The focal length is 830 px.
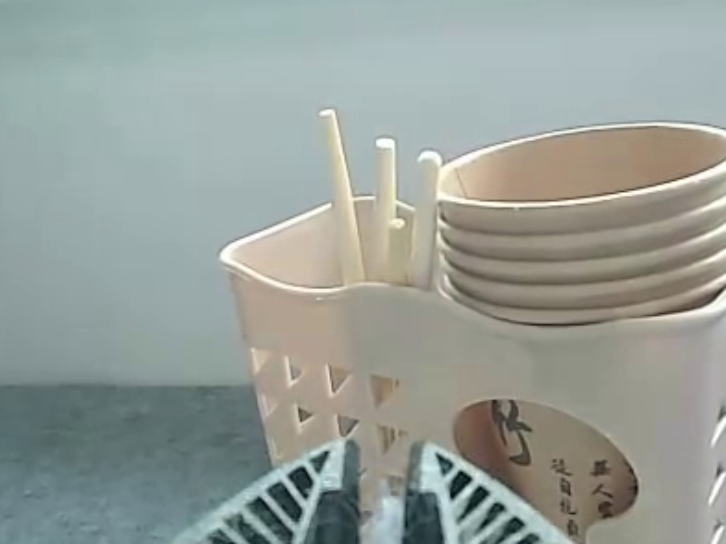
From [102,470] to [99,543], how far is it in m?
0.07

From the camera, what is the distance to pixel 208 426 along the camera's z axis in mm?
494

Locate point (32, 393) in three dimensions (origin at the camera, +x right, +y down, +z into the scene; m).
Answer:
(-0.220, 0.081, 0.571)

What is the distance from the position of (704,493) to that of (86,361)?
1.532ft

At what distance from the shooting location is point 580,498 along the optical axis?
199 mm

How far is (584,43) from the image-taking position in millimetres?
420

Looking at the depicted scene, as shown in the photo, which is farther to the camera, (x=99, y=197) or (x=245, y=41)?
(x=99, y=197)

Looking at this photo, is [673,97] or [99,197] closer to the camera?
[673,97]

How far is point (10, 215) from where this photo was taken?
1.808 ft

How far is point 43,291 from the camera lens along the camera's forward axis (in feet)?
1.85

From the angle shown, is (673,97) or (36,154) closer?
(673,97)

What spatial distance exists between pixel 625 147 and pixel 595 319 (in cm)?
6.9

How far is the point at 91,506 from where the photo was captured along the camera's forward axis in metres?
0.43

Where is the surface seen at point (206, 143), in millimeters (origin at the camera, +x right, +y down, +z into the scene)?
(-91, -75, 497)

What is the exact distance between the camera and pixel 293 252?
0.28 metres

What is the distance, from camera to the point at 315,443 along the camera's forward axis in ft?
0.82

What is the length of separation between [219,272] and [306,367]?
296mm

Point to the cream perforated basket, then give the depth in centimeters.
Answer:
(356,341), 21.8 centimeters
